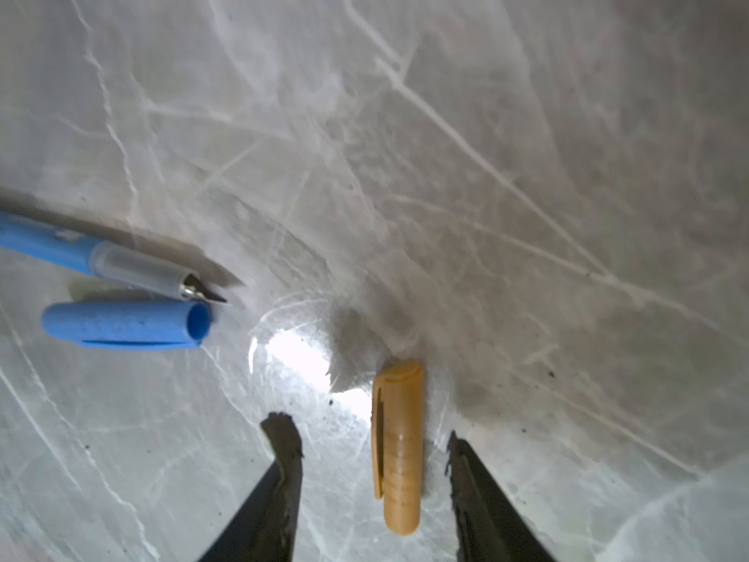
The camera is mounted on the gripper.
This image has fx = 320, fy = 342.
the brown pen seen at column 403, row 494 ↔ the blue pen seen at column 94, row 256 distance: 0.12 metres.
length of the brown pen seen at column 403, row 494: 0.06 metres.
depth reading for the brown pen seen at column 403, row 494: 0.11 metres.
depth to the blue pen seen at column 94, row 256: 0.10 metres.
